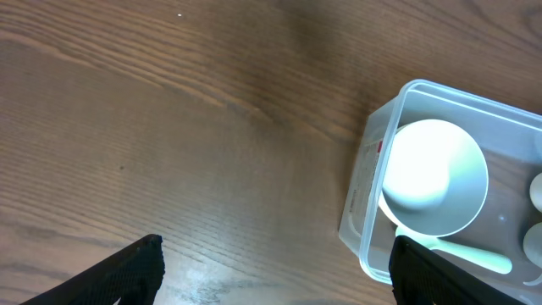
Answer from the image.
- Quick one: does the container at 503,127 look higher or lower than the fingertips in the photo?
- Higher.
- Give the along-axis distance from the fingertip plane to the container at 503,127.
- Approximately 0.20 m.
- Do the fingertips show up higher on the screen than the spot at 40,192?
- No.
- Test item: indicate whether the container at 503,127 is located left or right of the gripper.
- Right.
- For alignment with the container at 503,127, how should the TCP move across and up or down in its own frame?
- Right by 0.24 m and down by 0.03 m.
